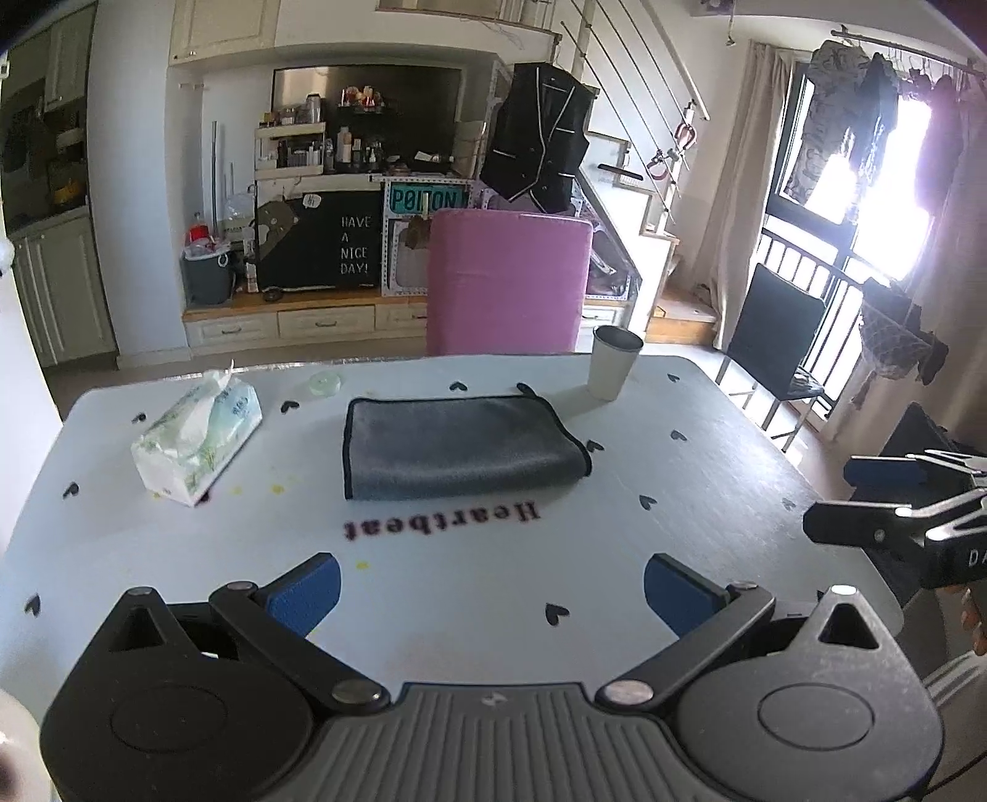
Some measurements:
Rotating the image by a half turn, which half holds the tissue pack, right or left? right
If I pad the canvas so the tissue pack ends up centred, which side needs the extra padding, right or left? left
